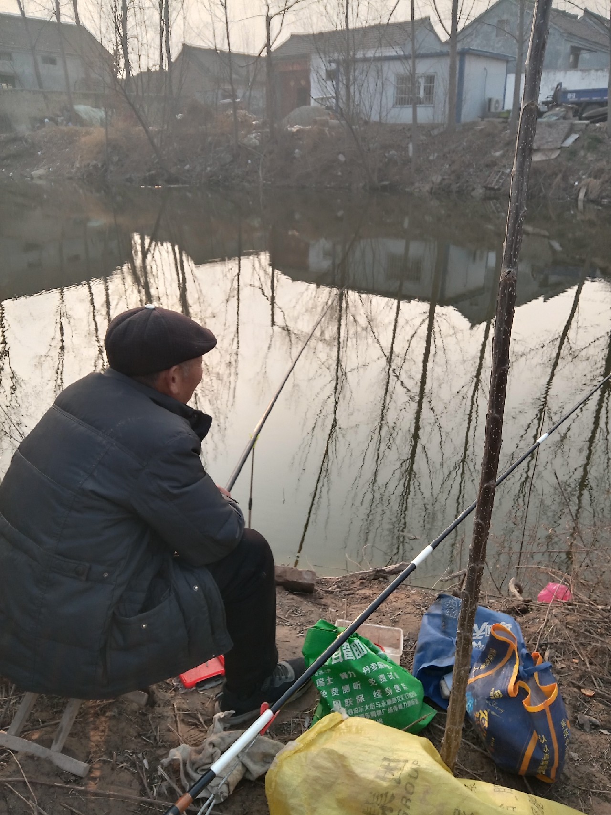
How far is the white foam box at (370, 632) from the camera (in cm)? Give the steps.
Opposite edges: (335, 620), (400, 661)
Physical size ≈ 29.4 cm
Size in pixels = √((400 − 335)² + (661 − 620)²) = 77 px
Focal length ≈ 650 px
Distance from the camera = focal length × physical size ÷ size in pixels = 650 × 29.4 ÷ 77 = 248.2 cm
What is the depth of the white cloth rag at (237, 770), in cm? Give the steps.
Opposite edges: (159, 773), (283, 745)
Physical size ≈ 35.4 cm
Size in pixels = √((283 − 159)² + (773 − 745)²) = 127 px
Distance from the camera = focal length × physical size ÷ size in pixels = 650 × 35.4 ÷ 127 = 181.2 cm
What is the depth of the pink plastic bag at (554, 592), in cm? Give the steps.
Opposite edges: (537, 596), (572, 596)
Physical size ≈ 15.9 cm
Size in pixels = 572 − 537 = 35 px
Distance from the camera = focal length × physical size ÷ size in pixels = 650 × 15.9 ÷ 35 = 295.3 cm
